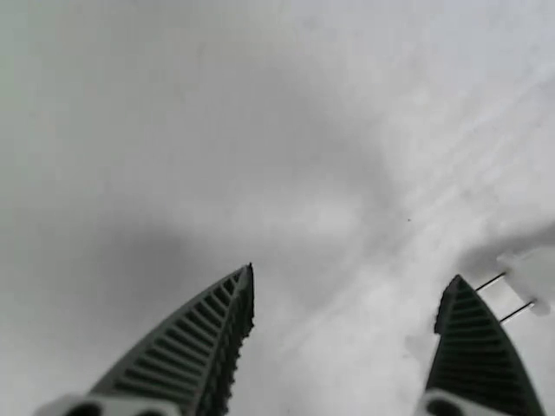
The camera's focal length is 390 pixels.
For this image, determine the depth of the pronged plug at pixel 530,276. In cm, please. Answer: 13.7
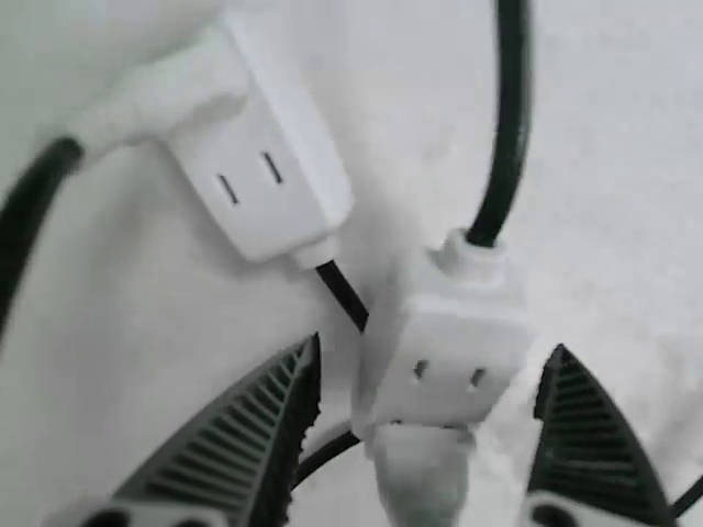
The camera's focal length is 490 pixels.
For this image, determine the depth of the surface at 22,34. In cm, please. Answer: 12.4
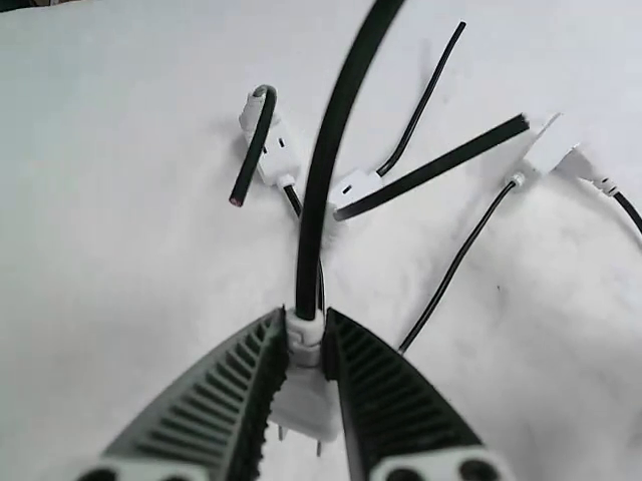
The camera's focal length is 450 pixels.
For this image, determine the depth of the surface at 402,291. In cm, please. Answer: 27.4
